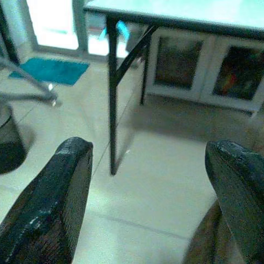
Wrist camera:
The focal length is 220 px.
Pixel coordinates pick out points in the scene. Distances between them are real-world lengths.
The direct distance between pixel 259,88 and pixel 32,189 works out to fifty-one inches.
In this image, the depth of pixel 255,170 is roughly three inches.
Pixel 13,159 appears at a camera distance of thirty-nine inches.
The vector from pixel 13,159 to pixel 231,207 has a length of forty-two inches.
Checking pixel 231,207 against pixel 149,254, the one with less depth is pixel 231,207.
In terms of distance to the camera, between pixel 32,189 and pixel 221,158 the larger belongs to pixel 221,158.
